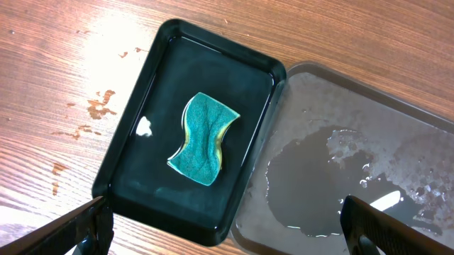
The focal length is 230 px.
how far to the glossy black tray at (164, 85) from the fingertips
Options: 276 millimetres | 146 millimetres | 78 millimetres | 520 millimetres
Answer: 276 millimetres
How far forward along the approach axis does the grey tray at (397, 142) sit relative to the gripper's fingertips?
Options: 247 millimetres | 133 millimetres | 71 millimetres
Answer: 247 millimetres
Which way is the grey tray at (397, 142), left or right of the gripper jaws?
Options: left | right
Answer: right
